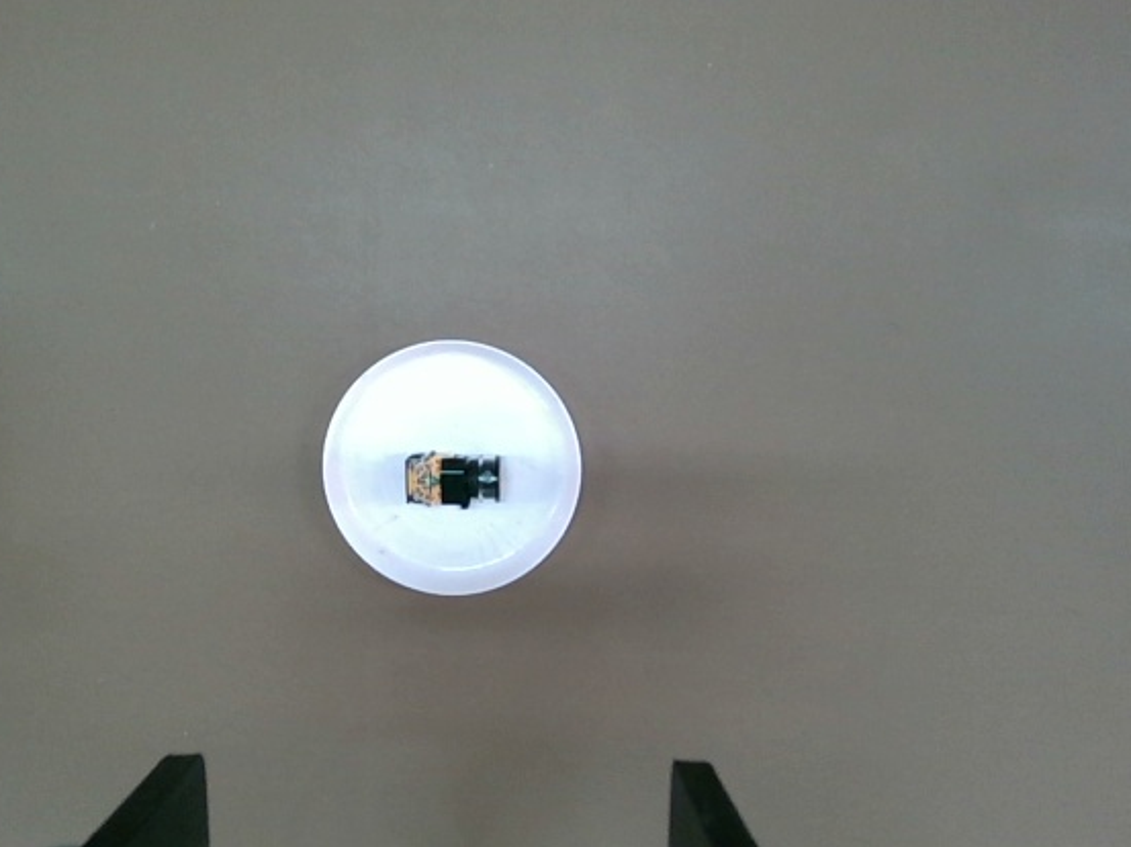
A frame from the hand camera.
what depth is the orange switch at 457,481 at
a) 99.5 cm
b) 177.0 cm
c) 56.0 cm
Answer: c
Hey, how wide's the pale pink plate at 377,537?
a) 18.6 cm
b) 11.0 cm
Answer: a
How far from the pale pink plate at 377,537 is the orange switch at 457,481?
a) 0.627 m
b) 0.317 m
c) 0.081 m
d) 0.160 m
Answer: c
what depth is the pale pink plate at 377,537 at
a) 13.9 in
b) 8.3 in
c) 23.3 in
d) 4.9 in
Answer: c
